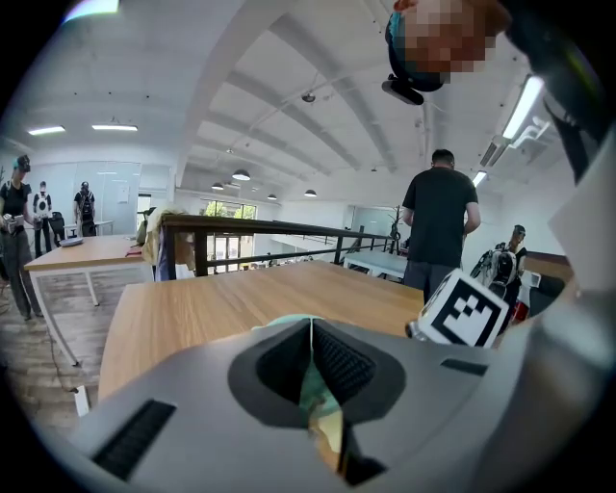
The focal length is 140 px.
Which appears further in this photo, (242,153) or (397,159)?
(242,153)

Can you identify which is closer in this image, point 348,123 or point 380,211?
point 348,123

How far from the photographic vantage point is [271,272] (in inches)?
29.42

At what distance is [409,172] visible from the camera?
4206mm

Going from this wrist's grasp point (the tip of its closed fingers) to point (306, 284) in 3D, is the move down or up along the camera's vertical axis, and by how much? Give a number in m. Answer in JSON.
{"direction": "down", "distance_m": 0.125}

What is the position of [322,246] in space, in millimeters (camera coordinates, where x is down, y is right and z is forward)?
(-32, 658, 6455)

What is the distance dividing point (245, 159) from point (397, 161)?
523.4 centimetres

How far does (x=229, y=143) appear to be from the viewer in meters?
3.78

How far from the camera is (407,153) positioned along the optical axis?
10.825 ft

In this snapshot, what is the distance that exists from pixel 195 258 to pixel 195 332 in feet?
1.55

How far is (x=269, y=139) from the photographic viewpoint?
3.72 m

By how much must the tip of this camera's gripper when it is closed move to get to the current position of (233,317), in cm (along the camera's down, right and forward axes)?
(14.6, -21.9, 24.8)

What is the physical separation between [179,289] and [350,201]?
18.835ft

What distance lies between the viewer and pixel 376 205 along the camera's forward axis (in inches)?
195.25

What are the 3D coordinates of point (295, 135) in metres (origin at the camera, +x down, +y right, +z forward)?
(-3.247, -0.357, 3.588)

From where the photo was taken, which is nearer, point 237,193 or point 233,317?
point 233,317

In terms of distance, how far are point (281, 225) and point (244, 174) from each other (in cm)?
353.9

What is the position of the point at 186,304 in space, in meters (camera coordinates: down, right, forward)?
(0.179, -0.375, 0.349)

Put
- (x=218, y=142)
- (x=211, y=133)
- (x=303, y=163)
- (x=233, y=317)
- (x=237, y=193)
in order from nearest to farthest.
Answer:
(x=233, y=317) < (x=211, y=133) < (x=218, y=142) < (x=303, y=163) < (x=237, y=193)

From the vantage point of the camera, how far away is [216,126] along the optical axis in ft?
9.28

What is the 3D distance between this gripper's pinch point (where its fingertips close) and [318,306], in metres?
0.41

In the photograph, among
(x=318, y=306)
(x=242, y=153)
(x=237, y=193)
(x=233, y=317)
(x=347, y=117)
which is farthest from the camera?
(x=237, y=193)

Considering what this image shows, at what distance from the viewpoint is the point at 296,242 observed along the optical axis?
6.76m

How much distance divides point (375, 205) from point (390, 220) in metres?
0.78

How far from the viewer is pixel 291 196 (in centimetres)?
652.1

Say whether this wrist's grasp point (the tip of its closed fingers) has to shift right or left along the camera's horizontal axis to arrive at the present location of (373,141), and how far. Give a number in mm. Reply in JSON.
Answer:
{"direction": "right", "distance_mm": 1651}

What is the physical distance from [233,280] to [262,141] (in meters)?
4.61
